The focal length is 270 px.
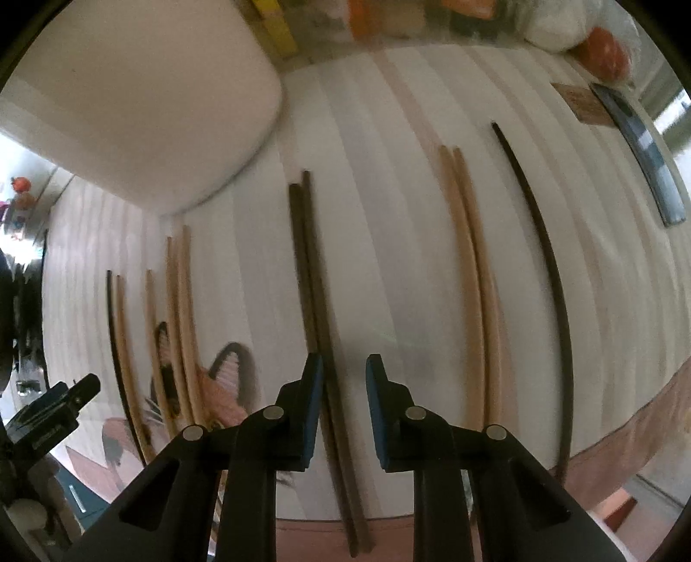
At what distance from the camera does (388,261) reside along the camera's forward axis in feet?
0.40

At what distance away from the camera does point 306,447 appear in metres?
0.07

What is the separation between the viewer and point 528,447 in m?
0.10

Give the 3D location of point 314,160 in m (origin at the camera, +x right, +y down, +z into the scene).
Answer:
(-0.017, -0.073, 0.133)

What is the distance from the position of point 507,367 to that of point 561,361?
3.5cm

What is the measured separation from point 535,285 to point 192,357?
191 mm

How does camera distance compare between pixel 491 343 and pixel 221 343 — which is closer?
pixel 491 343

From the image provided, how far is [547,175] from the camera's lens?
0.11 metres

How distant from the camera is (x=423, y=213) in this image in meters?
0.12

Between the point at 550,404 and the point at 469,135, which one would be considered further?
the point at 469,135

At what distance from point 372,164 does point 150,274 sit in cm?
16.3

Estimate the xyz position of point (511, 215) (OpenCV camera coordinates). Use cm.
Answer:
(8.5, -4.0, 11.2)

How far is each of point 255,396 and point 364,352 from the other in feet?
0.21

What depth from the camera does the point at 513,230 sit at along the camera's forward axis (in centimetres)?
11.1

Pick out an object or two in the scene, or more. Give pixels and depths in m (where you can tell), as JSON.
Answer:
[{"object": "single black chopstick", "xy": [550, 259], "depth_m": 0.106}, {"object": "big white tub", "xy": [142, 99]}, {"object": "striped mat", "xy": [388, 215], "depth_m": 0.124}]

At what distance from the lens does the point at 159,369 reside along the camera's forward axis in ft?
0.46

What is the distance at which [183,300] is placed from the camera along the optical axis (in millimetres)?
140
